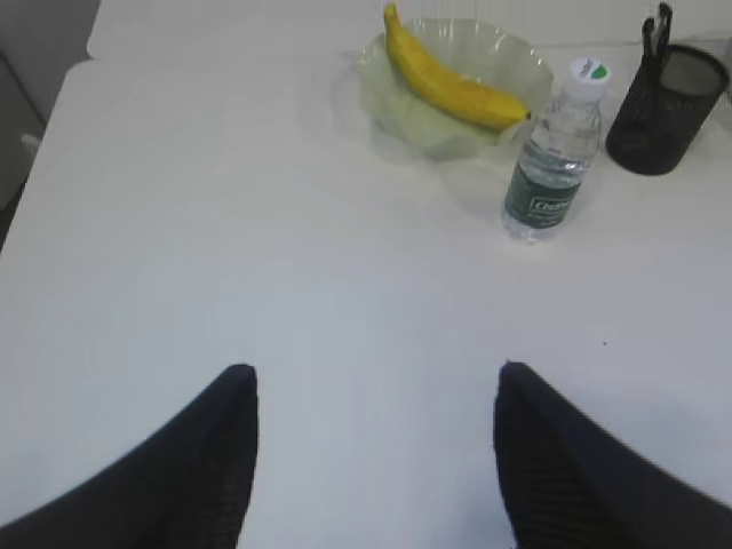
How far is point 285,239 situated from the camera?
561mm

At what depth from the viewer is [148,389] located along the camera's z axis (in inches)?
18.40

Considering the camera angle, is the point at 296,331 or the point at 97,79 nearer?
the point at 296,331

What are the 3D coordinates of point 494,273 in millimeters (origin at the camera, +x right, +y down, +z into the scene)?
(122, 17, 536)

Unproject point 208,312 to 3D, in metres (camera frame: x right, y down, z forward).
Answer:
(-0.143, 0.052, 0.510)

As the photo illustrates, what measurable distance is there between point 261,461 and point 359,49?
53.4 cm

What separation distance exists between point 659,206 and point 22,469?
62.2 centimetres

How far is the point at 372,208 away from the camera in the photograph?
0.585 metres

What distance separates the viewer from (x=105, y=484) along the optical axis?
0.247 ft

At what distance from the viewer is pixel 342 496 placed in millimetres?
418

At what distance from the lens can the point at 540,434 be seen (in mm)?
92

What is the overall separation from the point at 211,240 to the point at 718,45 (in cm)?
70.3

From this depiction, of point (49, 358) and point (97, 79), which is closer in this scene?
point (49, 358)

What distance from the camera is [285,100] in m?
0.685

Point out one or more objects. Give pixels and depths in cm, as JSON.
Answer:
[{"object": "bottle", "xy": [555, 166], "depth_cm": 47.1}]

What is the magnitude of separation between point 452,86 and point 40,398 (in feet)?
1.692

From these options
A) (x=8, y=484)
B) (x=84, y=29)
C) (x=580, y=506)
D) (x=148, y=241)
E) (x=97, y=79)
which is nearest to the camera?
(x=580, y=506)

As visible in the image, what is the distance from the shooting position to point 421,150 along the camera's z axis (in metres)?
0.631
